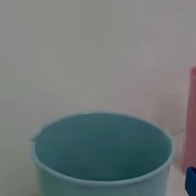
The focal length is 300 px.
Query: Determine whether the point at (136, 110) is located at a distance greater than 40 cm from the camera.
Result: Yep.
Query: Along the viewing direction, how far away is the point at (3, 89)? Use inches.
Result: 18.7 in.
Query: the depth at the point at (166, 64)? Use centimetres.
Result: 69.8 cm.
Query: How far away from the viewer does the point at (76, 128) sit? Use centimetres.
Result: 41.6 cm.
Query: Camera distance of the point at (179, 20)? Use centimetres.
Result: 68.6 cm.
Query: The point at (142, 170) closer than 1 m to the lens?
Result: Yep.
